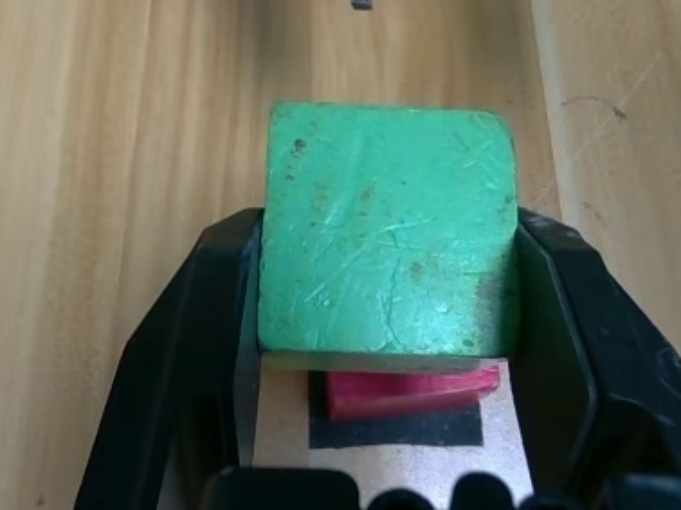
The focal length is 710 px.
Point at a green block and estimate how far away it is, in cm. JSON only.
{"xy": [393, 206], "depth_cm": 11.0}
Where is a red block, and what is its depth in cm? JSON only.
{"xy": [357, 395], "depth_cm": 17.7}
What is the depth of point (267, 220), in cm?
10.9
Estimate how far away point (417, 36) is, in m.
0.261
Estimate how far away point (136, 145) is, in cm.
23.9
